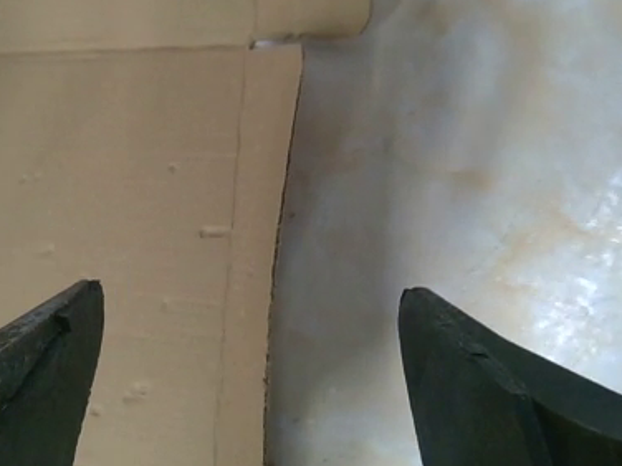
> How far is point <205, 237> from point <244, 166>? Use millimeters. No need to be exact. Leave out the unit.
31
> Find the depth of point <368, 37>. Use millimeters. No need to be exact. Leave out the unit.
224
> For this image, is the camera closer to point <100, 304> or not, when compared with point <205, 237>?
yes
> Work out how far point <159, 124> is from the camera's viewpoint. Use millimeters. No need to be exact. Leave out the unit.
253
